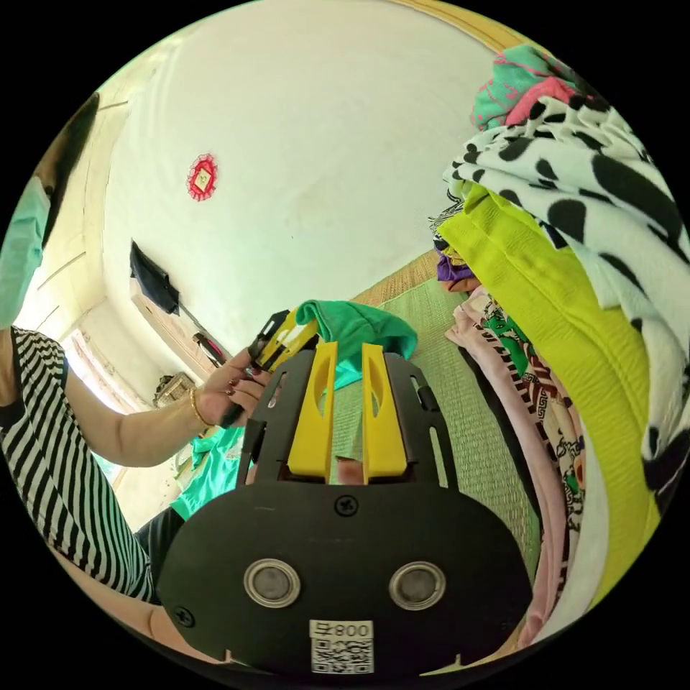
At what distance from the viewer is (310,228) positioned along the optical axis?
0.719 metres

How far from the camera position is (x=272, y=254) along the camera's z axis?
32.54 inches

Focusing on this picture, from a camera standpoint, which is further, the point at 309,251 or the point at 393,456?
the point at 309,251

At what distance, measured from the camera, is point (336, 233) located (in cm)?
71.4

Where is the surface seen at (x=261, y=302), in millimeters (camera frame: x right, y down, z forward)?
(-463, -256, 1017)

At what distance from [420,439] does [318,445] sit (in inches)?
1.44

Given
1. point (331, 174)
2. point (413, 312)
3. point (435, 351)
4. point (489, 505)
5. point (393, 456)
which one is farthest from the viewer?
point (331, 174)

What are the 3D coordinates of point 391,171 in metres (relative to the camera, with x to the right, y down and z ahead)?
(0.152, -0.610, 0.517)

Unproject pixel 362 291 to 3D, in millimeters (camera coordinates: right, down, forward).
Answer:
(69, -256, 853)

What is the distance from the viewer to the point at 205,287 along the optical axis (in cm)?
104.1

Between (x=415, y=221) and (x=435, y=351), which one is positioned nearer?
(x=435, y=351)

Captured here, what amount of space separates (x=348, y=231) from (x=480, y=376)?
0.700m

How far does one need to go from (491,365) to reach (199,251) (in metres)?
1.346

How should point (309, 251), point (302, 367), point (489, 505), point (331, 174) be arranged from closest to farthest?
point (302, 367), point (489, 505), point (331, 174), point (309, 251)

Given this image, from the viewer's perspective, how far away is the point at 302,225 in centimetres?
71.4

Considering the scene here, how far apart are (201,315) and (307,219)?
1.062 metres

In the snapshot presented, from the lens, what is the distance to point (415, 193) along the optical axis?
0.550m

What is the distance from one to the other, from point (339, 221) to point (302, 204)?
0.168 meters

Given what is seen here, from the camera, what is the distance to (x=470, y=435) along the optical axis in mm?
190

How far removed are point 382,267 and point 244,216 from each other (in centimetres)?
66.2

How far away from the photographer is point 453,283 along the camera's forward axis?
34.8 centimetres

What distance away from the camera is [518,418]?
5.49 inches
